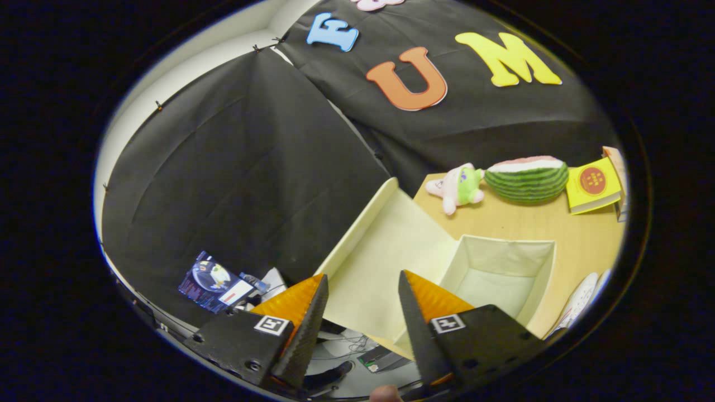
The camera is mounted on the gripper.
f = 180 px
Out of the surface at column 503, row 158 and the surface at column 371, row 145, which one is the farther away? -> The surface at column 371, row 145
Find the depth of the surface at column 461, row 140. -> 0.605 metres
Give me the depth of the surface at column 282, row 123. -> 0.719 metres
Range to the surface at column 247, row 148? -> 0.691 metres
